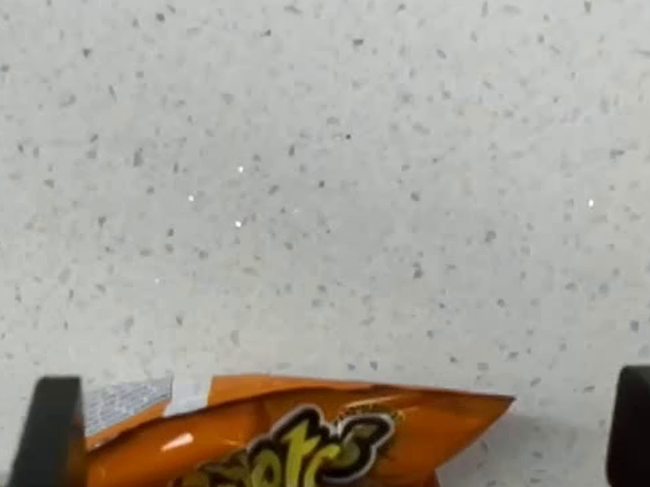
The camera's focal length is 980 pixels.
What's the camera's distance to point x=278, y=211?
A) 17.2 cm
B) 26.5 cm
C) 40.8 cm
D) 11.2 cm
B

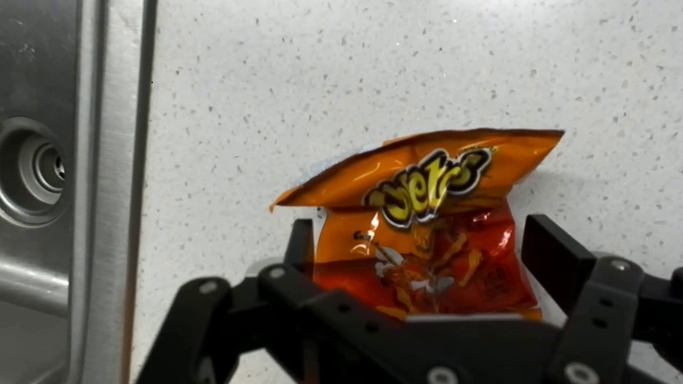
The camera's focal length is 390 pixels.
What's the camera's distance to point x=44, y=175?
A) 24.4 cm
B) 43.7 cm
B

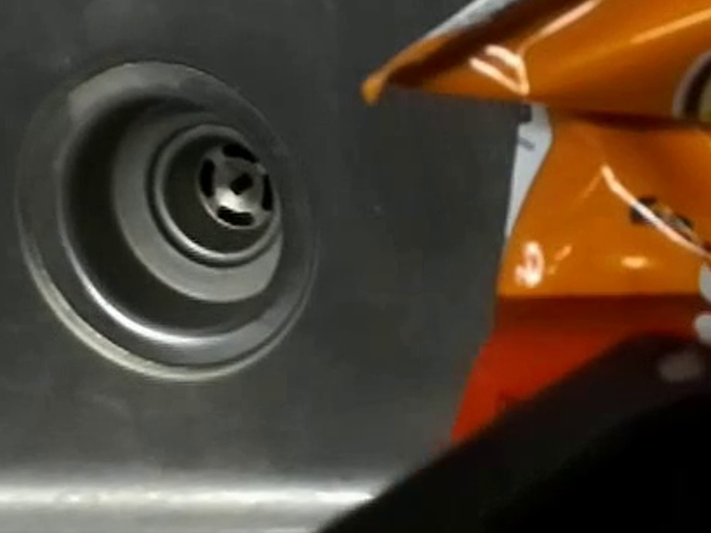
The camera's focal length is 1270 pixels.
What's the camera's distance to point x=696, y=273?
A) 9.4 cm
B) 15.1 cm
B

